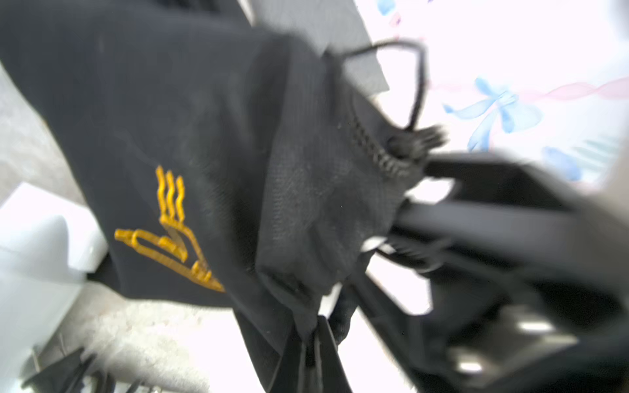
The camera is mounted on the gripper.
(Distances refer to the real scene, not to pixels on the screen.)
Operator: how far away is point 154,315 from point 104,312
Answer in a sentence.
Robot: From point 104,312 to point 154,315 it is 4 centimeters.
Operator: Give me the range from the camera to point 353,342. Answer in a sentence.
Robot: The estimated depth of point 353,342 from the camera is 28 centimeters.
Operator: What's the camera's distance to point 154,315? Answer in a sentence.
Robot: The camera is separated from point 154,315 by 20 centimeters.
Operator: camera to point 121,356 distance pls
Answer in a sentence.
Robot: From where the picture was taken, point 121,356 is about 19 centimeters away.
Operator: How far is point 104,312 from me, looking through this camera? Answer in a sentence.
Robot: The camera sees point 104,312 at a depth of 19 centimeters.
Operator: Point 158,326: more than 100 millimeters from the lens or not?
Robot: yes
